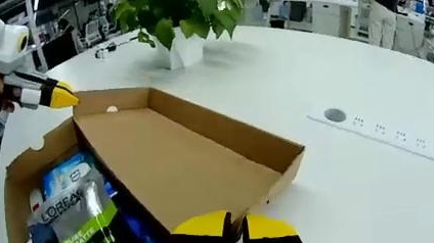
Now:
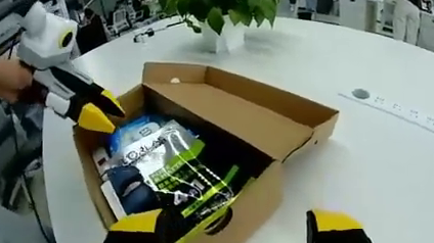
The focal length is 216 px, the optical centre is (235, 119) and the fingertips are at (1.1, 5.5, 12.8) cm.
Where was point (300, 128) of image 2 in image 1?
[257, 171]
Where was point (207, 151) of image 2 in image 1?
[118, 219]
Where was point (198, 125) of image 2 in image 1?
[114, 179]
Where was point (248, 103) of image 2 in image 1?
[196, 136]
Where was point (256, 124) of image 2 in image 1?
[203, 168]
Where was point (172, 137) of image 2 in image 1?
[90, 192]
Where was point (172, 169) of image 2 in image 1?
[84, 238]
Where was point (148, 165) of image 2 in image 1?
[64, 228]
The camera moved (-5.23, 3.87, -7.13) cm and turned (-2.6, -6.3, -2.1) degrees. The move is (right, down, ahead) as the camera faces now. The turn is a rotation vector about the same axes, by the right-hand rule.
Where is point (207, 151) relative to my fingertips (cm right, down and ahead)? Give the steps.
Same point in image 1: (118, 219)
Lens distortion: too large to triangulate
Depth ≈ 23.6 cm
Right of the camera = (x − centre x) × depth / focal length = (207 − 235) × 23.6 / 216 = -3.1 cm
Down from the camera = (y − centre y) × depth / focal length = (151 − 119) × 23.6 / 216 = 3.5 cm
From the fingertips = (right, down, depth) − fingertips = (-3.1, 3.5, 23.6) − (1.1, 5.5, 12.8) = (-4.2, -2.0, 10.8) cm
Between the fingers? no
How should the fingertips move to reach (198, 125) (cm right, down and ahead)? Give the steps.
Same point in image 1: (114, 179)
Lens distortion: too large to triangulate
Depth ≈ 26.8 cm
Right of the camera = (x − centre x) × depth / focal length = (198 − 235) × 26.8 / 216 = -4.6 cm
Down from the camera = (y − centre y) × depth / focal length = (125 − 119) × 26.8 / 216 = 0.7 cm
From the fingertips = (right, down, depth) − fingertips = (-4.6, 0.7, 26.8) − (1.1, 5.5, 12.8) = (-5.7, -4.8, 14.0) cm
Between the fingers? no
